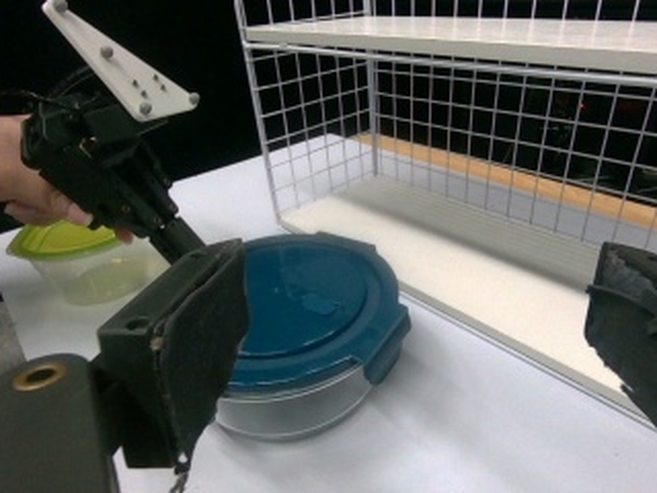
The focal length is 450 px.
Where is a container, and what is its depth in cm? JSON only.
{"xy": [311, 317], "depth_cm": 25.1}
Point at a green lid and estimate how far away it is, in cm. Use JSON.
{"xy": [70, 255], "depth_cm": 34.3}
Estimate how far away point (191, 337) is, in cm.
7.2
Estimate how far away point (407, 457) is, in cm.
24.9
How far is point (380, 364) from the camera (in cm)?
24.3
